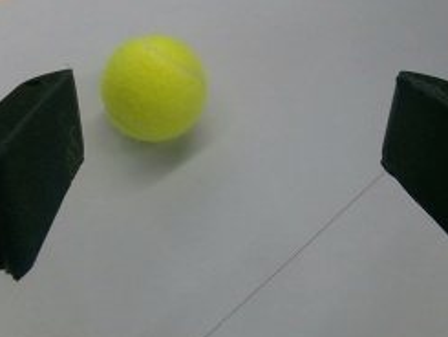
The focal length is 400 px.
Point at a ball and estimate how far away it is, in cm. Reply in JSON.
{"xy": [154, 88], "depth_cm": 22.2}
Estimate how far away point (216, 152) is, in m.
0.269
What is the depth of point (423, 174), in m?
0.090
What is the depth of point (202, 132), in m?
0.278
